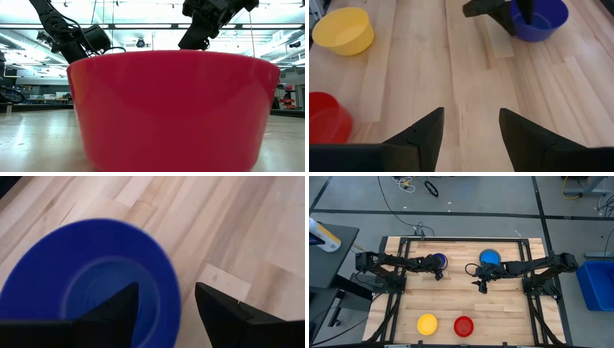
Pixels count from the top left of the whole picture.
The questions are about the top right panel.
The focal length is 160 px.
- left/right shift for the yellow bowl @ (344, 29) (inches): 11.9 to the left
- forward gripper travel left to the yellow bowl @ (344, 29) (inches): 12.3
